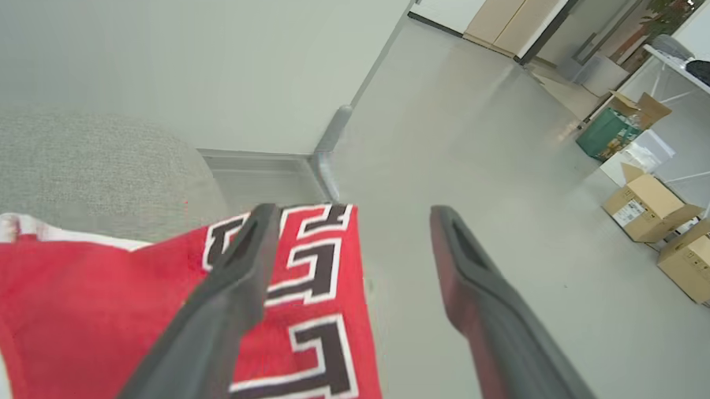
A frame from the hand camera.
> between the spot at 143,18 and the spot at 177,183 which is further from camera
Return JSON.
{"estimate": "spot at 143,18"}
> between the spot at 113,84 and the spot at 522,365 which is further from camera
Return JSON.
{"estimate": "spot at 113,84"}
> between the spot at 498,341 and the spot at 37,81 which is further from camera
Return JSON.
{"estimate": "spot at 37,81"}
